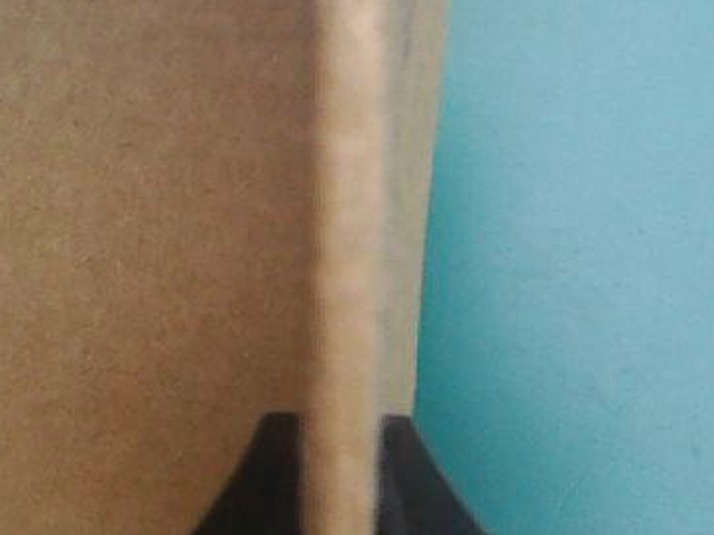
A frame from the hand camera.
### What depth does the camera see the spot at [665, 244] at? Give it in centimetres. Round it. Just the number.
28

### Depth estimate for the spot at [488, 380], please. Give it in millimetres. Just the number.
284

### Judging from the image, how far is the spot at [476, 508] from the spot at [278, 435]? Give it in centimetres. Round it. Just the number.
18

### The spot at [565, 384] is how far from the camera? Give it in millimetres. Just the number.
281

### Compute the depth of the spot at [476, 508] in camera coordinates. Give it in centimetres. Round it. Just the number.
28

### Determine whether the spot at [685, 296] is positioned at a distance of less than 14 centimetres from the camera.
no

